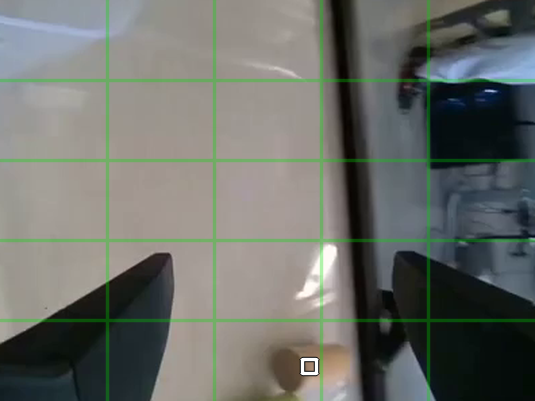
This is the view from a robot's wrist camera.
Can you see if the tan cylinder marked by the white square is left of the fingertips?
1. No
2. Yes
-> 1
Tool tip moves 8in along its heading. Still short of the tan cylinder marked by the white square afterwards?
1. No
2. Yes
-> 1
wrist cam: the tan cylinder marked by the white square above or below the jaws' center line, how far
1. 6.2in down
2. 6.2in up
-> 1
